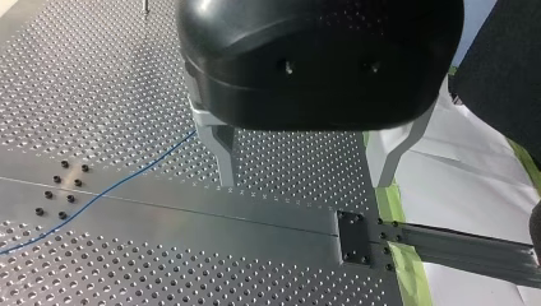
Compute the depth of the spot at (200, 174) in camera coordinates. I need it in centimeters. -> 65.7 centimeters.
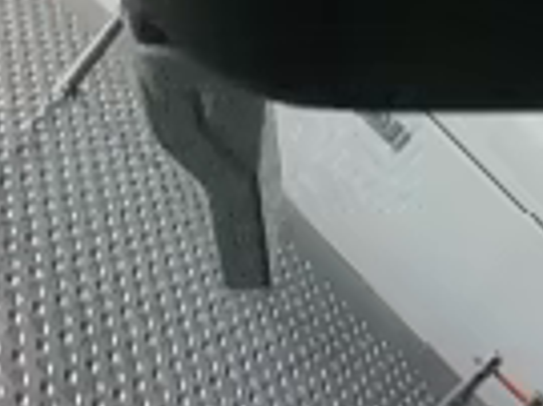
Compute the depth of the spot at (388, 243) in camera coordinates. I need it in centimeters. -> 140.6 centimeters.
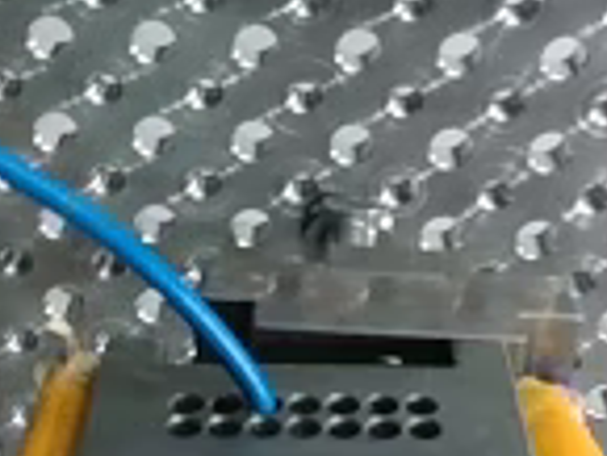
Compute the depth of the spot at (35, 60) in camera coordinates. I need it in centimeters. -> 24.6 centimeters.
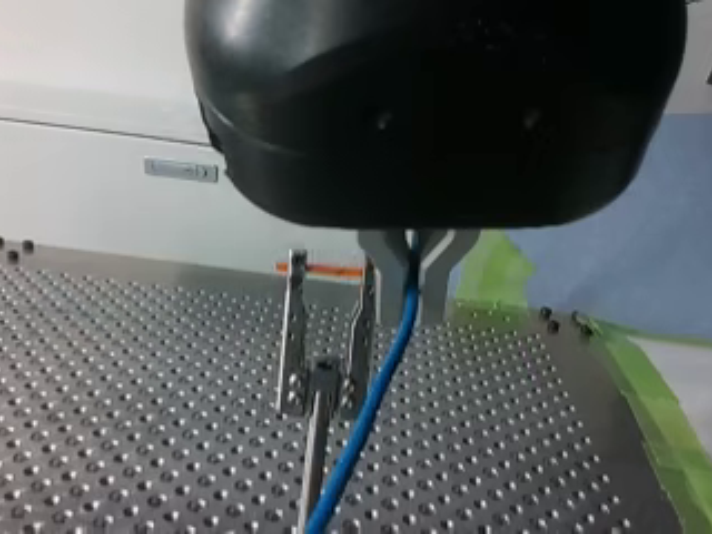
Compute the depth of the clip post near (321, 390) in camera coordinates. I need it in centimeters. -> 24.3 centimeters.
